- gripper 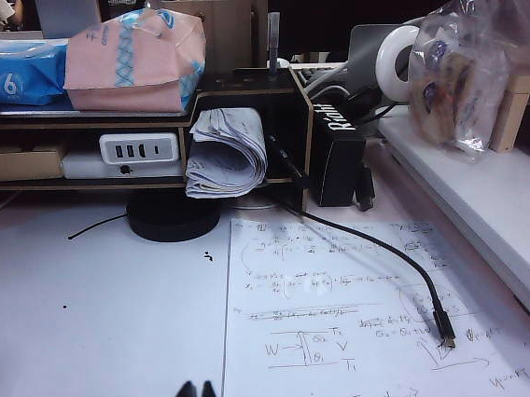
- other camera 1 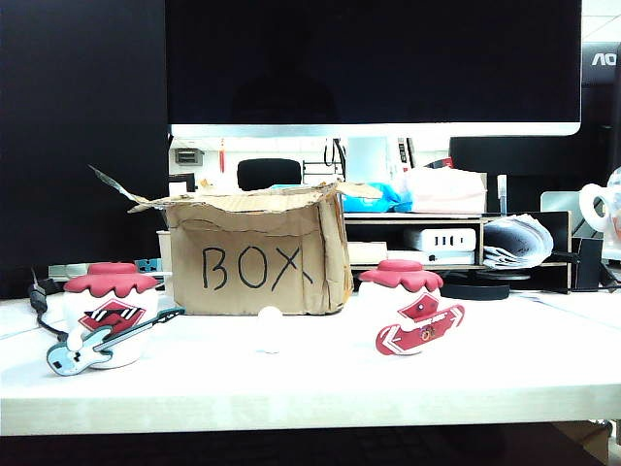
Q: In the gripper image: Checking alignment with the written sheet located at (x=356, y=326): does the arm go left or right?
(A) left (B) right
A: (B)
